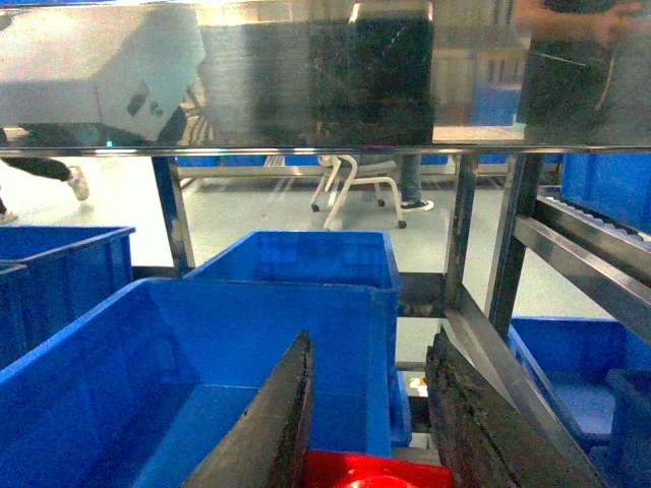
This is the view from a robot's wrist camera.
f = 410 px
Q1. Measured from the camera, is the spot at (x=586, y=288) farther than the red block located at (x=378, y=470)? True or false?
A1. true

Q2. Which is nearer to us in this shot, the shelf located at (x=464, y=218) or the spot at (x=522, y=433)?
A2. The closer one is the spot at (x=522, y=433).

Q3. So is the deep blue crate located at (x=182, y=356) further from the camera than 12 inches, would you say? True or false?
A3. true

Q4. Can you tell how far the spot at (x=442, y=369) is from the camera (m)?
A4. I'd estimate 0.087 meters.

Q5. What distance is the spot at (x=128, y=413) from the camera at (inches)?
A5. 19.9 inches.

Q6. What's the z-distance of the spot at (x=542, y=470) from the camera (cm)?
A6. Close to 6.2 centimeters.

